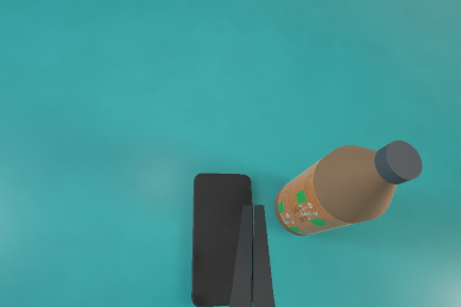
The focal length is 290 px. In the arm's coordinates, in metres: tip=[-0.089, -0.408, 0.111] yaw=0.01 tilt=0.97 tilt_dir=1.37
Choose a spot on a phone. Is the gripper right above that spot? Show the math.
Phone: at (216, 235)
Going straight down, the gripper lands at: (209, 241)
Gap right in the picture ≈ 0.008 m
Gap up in the picture ≈ 0.007 m
Picture right, in the arm's axes = (cos(yaw), sin(yaw)) = (cos(0.01), sin(0.01)) = (1.000, 0.010)
Picture up, in the arm's axes = (-sin(yaw), cos(yaw)) = (-0.010, 1.000)
Move = gap right × picture right + gap up × picture up = 0.008 × (1.000, 0.010) + 0.007 × (-0.010, 1.000) = (0.008, 0.007) m
Target = tip + move = (-0.089, -0.408) + (0.008, 0.007) = (-0.081, -0.401) m
Distance to move = √(0.008² + 0.007²) = 0.011 m
Lined up (within 0.02 m)? 0.011 < 0.02, so yes
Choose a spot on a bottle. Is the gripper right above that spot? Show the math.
Bottle: at (346, 187)
Going straight down, the gripper lands at: (209, 241)
Gap right in the picture ≈ 0.092 m
Gap up in the picture ≈ 0.032 m
Picture right, in the arm's axes = (cos(yaw), sin(yaw)) = (cos(0.01), sin(0.01)) = (1.000, 0.010)
Picture up, in the arm's axes = (-sin(yaw), cos(yaw)) = (-0.010, 1.000)
Move = gap right × picture right + gap up × picture up = 0.092 × (1.000, 0.010) + 0.032 × (-0.010, 1.000) = (0.092, 0.033) m
Target = tip + move = (-0.089, -0.408) + (0.092, 0.033) = (0.003, -0.375) m
Distance to move = √(0.092² + 0.033²) = 0.098 m
Lined up (within 0.02 m)? 0.098 ≥ 0.02, so no
